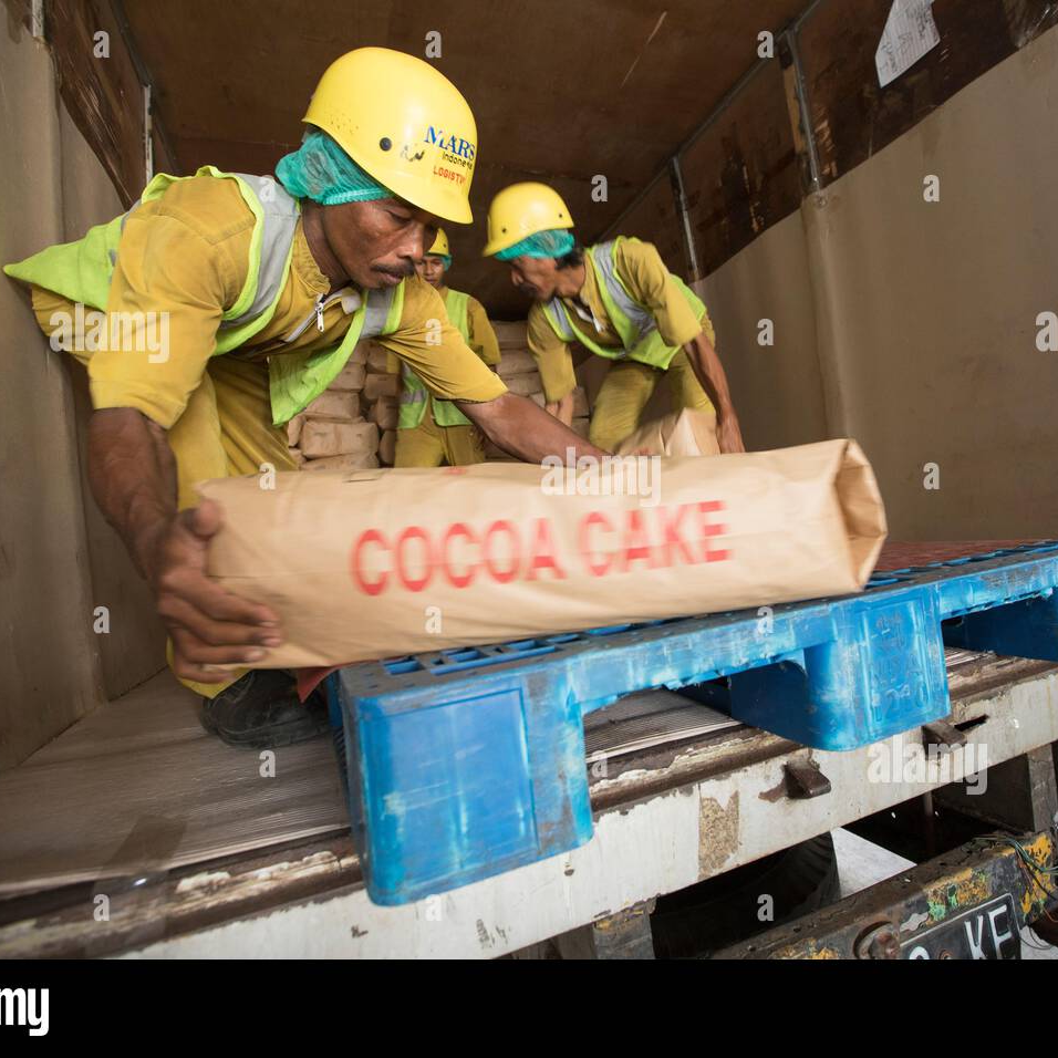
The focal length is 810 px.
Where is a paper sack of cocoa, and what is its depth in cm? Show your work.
Pixel: (538, 545)
Edge pixels: (210, 573), (883, 521)
Size in pixels = √((883 − 210)² + (573 − 521)²) = 675 px
Actual size ≈ 68.5 cm
Distance from the camera = focal length × actual size / size in pixels = 810 × 68.5 / 675 = 82.2 cm
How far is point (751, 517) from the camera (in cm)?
87.5
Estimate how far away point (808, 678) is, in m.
0.911
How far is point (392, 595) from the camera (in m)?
0.781
